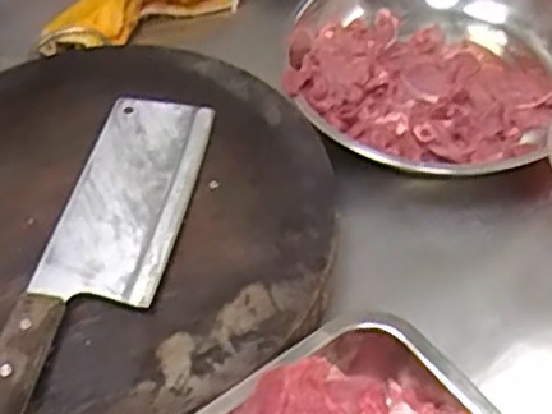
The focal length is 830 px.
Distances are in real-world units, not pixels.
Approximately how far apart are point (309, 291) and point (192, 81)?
21.0 centimetres

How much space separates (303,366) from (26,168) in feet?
0.850

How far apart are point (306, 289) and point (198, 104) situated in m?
0.182

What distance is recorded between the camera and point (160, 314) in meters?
0.521

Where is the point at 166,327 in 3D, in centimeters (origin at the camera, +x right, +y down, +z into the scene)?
(-6.8, 7.5, 51.5)

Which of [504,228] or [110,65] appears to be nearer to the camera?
[504,228]

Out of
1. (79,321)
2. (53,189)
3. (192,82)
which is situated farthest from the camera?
(192,82)

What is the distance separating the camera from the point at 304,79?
646mm

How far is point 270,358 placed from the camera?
0.502 meters

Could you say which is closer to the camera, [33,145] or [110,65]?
[33,145]

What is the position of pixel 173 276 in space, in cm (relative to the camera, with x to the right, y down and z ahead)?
(-6.7, 4.5, 53.6)

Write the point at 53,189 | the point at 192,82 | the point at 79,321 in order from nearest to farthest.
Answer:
the point at 79,321 → the point at 53,189 → the point at 192,82

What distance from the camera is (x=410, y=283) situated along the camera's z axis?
61.5 cm

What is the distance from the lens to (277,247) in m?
0.552

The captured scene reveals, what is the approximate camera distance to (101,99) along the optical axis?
0.635m

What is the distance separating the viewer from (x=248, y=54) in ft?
2.626

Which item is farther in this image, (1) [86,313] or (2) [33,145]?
(2) [33,145]

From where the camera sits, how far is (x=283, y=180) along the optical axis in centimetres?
58.0

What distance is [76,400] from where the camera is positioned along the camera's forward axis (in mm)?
486

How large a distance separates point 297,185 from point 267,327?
0.369ft

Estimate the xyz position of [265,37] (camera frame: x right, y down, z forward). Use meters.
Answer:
(-0.011, -0.164, 0.806)

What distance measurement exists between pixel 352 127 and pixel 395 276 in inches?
4.56

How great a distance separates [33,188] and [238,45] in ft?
0.927
